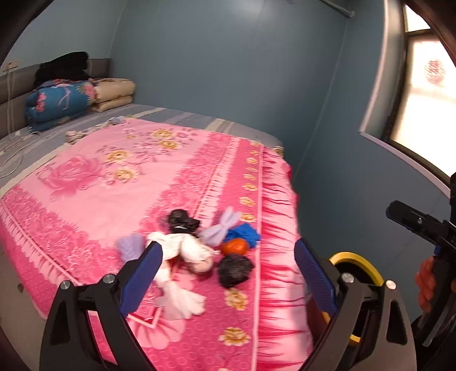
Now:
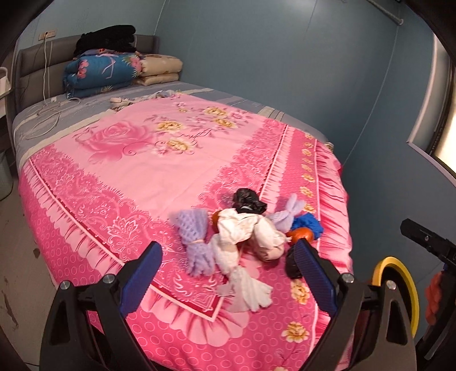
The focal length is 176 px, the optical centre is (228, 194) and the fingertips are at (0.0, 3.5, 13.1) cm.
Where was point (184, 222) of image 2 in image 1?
[123, 247]
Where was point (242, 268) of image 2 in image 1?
[173, 281]
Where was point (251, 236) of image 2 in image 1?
[179, 253]
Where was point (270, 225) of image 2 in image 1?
[196, 241]
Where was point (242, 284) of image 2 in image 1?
[174, 296]
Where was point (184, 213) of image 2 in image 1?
[124, 239]
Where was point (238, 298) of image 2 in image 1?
[172, 308]
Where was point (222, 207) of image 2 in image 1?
[159, 229]
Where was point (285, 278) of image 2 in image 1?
[219, 288]
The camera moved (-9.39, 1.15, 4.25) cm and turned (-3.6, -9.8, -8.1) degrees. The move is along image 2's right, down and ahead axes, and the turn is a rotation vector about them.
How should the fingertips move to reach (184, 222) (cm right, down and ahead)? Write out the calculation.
Same point in image 1: (123, 247)
Lens distortion: too large to triangulate
Depth ≈ 30.3 cm
Right of the camera ≈ -7.7 cm
Down from the camera ≈ 5.0 cm
From the fingertips = (right, down, depth) - fingertips = (-7.7, 5.0, 30.3) - (0.0, 3.5, 13.1) = (-7.7, 1.5, 17.2) cm
Between the fingers? no
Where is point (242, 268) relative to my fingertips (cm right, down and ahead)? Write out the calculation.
Same point in image 1: (173, 281)
Lens distortion: too large to triangulate
Depth ≈ 26.2 cm
Right of the camera ≈ 2.3 cm
Down from the camera ≈ 11.8 cm
From the fingertips = (right, down, depth) - fingertips = (2.3, 11.8, 26.2) - (0.0, 3.5, 13.1) = (2.3, 8.3, 13.1) cm
Between the fingers? no
